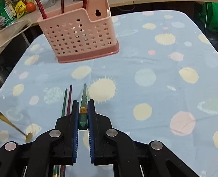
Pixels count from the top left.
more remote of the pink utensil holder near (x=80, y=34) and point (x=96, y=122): pink utensil holder near (x=80, y=34)
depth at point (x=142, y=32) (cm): 42
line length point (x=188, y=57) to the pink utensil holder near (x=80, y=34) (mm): 278
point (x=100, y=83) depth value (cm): 33
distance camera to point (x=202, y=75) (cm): 28
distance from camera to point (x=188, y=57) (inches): 12
